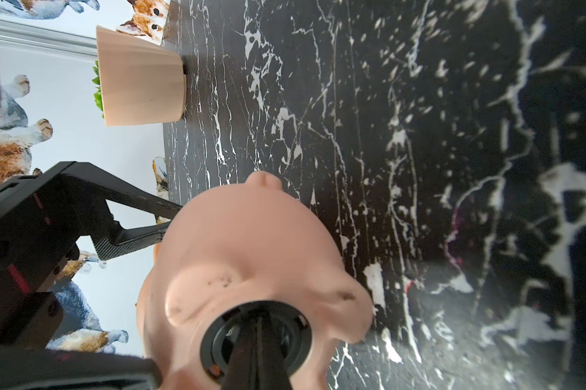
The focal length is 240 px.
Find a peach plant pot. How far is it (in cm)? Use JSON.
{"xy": [141, 79], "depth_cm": 34.5}
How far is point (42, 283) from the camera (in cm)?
12.8
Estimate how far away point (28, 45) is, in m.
0.540
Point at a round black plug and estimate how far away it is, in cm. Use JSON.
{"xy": [217, 339], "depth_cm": 8.1}
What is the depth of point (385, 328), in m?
0.115
